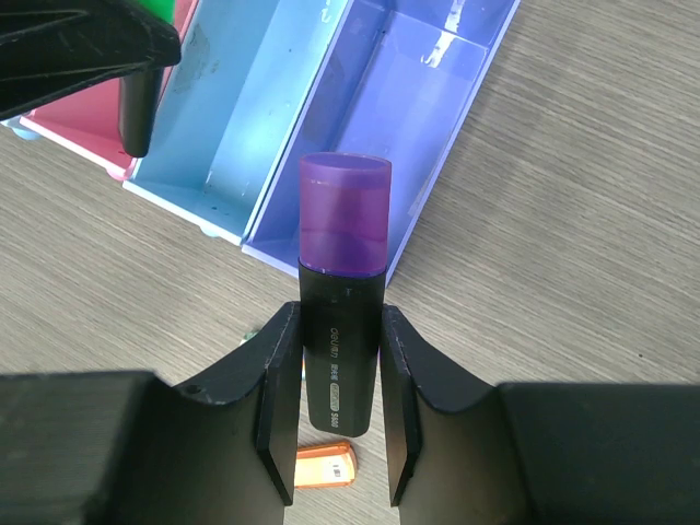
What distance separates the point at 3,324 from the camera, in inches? Maybe 13.4 inches.
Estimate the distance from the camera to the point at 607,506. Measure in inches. The point at 607,506 sits about 1.1 inches away.
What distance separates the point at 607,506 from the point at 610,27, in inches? Around 11.8 inches, point to point.
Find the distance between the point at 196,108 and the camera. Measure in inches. Maybe 9.9 inches.
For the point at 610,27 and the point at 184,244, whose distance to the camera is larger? The point at 184,244 lies farther out.
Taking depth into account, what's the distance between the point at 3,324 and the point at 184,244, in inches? I get 6.8 inches.
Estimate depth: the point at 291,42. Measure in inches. Depth: 11.0 inches.
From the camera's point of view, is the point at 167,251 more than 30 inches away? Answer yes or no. No.
